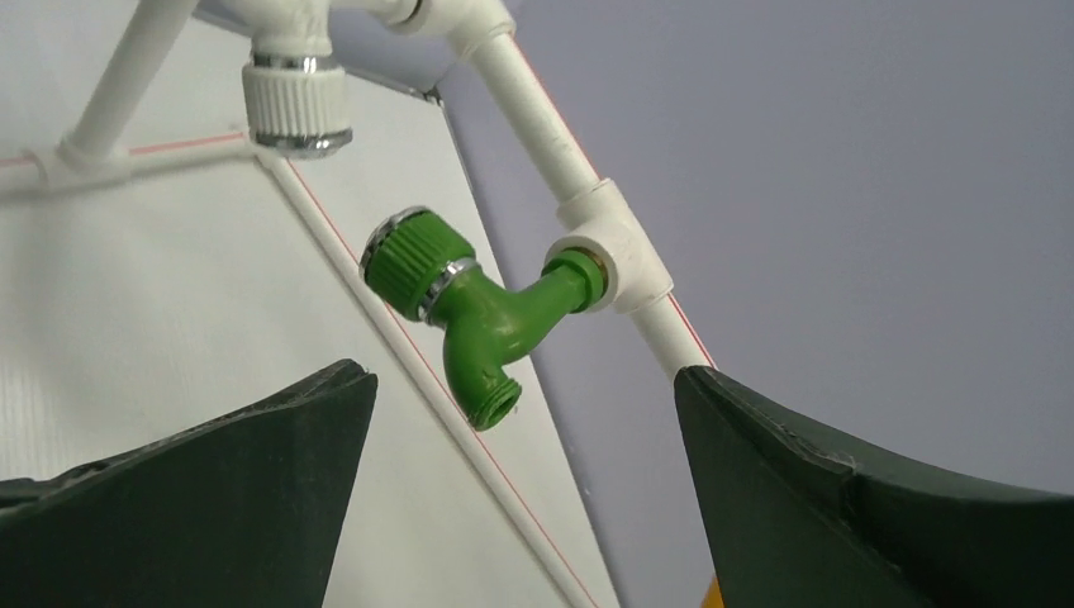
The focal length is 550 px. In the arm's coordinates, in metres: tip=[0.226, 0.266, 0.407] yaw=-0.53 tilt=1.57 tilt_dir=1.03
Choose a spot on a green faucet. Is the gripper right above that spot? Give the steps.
Green faucet: at (423, 272)
Where the gripper would land: (112, 590)
Gap right in the picture ≈ -0.015 m (measured in the arm's xy plane; from this camera angle, the point appears right of the landing spot)
Gap up in the picture ≈ 0.047 m
Picture right, in the arm's axes = (cos(yaw), sin(yaw)) = (cos(-0.53), sin(-0.53)) = (0.863, -0.506)
Picture up, in the arm's axes = (-sin(yaw), cos(yaw)) = (0.506, 0.863)
Move = gap right × picture right + gap up × picture up = -0.015 × (0.863, -0.506) + 0.047 × (0.506, 0.863) = (0.011, 0.048) m
New position = tip + move = (0.226, 0.266) + (0.011, 0.048) = (0.237, 0.314) m
Length of the move = √(0.011² + 0.048²) = 0.049 m
Lined up (within 0.02 m)? 0.049 ≥ 0.02, so no
